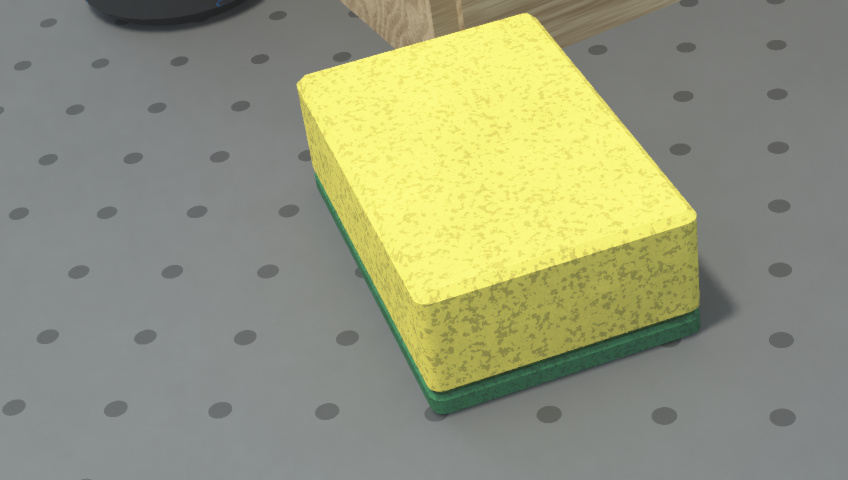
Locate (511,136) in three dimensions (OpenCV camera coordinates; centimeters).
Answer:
(2.1, -2.5, 42.1)

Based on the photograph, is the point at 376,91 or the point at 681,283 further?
the point at 376,91

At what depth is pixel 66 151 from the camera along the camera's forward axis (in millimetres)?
506

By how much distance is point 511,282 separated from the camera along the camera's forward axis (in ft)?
1.25

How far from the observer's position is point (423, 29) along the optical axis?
0.50 metres

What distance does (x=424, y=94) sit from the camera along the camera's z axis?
440 millimetres

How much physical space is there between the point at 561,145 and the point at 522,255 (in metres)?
0.04

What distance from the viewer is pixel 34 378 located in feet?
1.40

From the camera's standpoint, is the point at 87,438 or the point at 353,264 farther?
the point at 353,264

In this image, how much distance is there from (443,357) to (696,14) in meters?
0.18

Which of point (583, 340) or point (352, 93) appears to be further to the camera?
point (352, 93)

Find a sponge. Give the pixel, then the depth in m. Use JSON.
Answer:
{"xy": [499, 211], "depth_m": 0.397}

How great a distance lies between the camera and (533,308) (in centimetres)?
38.8

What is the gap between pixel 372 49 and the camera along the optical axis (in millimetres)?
530

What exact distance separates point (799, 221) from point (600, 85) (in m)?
0.09

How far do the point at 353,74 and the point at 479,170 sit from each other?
58mm

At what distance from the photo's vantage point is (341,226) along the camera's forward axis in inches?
17.79

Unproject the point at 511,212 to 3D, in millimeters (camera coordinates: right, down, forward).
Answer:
(20, -6, 396)
